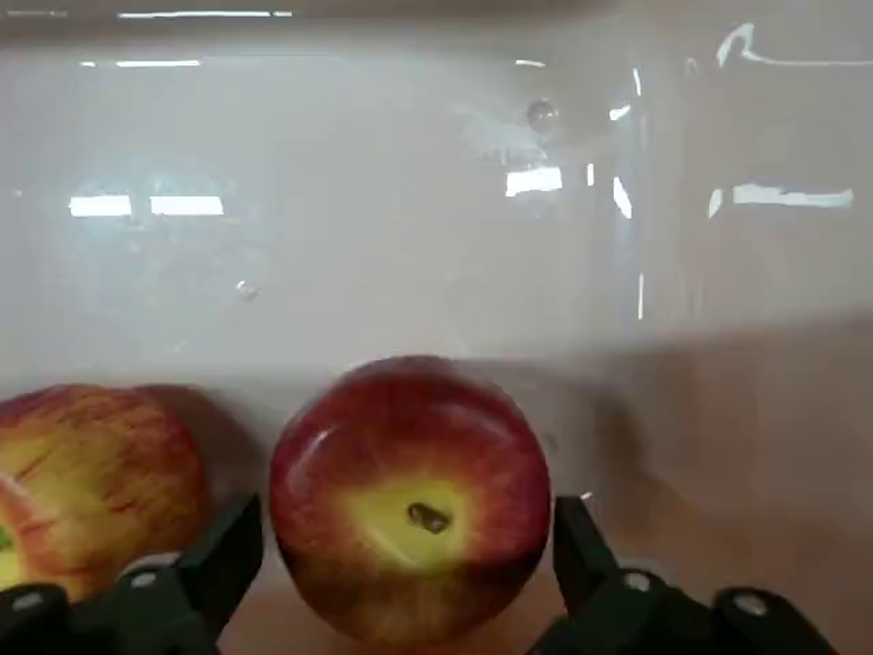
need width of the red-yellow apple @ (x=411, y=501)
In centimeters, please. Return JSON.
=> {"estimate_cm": 6}
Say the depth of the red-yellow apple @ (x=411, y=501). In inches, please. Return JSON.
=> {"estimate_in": 5}
